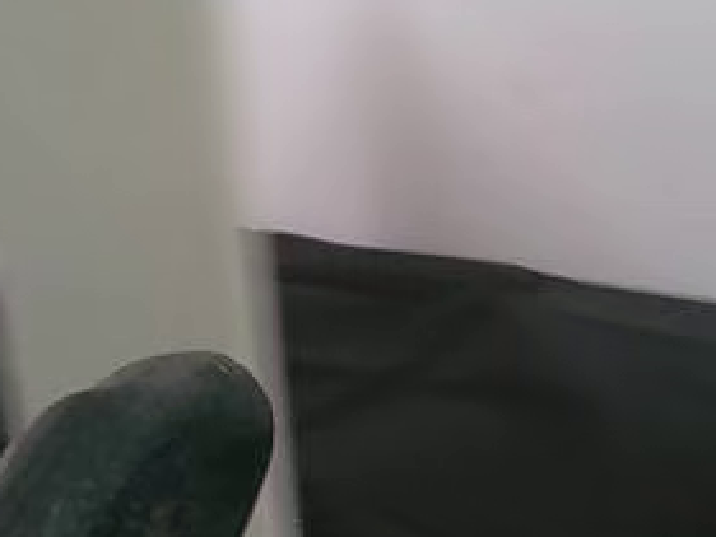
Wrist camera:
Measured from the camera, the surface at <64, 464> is seven centimetres away.
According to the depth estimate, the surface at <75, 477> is seven centimetres from the camera.
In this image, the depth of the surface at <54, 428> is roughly seven centimetres.
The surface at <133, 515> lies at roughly seven centimetres from the camera.
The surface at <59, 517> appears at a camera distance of seven centimetres.
